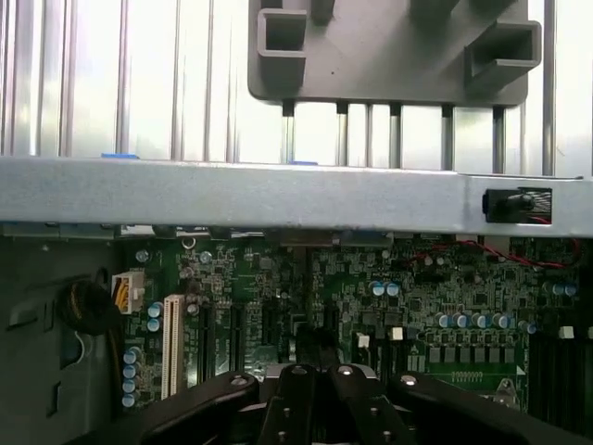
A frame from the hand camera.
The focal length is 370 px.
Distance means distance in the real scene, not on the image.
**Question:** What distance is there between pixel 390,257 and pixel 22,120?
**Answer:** 273 millimeters

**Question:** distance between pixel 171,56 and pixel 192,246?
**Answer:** 140 millimeters

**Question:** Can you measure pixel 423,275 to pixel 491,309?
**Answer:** 54 millimeters

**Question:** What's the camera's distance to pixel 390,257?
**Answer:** 245 millimeters

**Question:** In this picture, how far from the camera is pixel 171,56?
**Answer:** 263 millimeters

